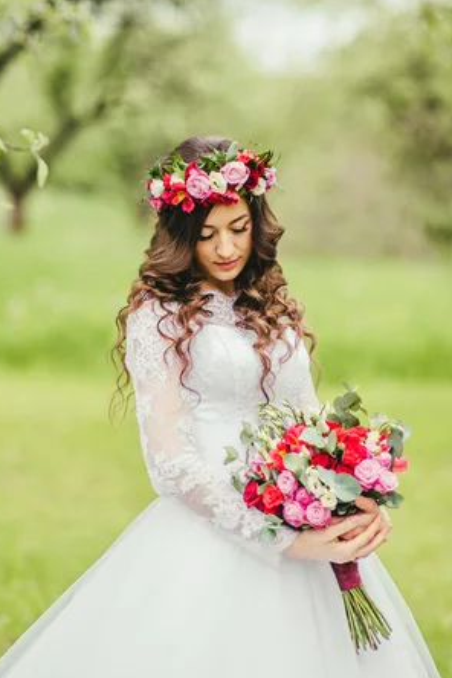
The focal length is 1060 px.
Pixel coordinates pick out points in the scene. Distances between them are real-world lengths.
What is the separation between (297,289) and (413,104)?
5190mm

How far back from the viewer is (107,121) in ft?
66.6

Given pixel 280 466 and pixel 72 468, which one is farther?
pixel 72 468

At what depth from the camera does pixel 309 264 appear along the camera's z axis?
709 inches

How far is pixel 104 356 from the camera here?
1468 centimetres

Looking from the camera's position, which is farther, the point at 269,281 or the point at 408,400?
the point at 408,400

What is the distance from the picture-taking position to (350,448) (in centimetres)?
320

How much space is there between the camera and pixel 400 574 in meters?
7.76

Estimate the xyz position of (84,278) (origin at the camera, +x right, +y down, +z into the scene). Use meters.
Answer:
(-2.20, -0.94, 16.46)

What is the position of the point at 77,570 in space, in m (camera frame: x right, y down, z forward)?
(-1.07, 1.67, 7.60)

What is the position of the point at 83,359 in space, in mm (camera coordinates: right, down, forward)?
(-1989, 288, 14723)

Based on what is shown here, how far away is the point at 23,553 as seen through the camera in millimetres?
7947

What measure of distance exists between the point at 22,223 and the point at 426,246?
8571 millimetres

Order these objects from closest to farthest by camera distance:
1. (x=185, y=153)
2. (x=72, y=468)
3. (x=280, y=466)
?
(x=280, y=466), (x=185, y=153), (x=72, y=468)

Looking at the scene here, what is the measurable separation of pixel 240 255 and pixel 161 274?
293mm

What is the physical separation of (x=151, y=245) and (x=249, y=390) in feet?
2.11

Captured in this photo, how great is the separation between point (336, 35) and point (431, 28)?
10.6 meters

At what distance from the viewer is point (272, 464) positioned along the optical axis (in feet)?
10.6

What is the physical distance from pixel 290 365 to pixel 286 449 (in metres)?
0.65

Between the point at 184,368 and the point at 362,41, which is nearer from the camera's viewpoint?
the point at 184,368

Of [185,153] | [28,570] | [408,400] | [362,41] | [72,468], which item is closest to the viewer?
[185,153]

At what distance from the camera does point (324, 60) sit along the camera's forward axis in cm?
1952

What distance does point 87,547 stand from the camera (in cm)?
823
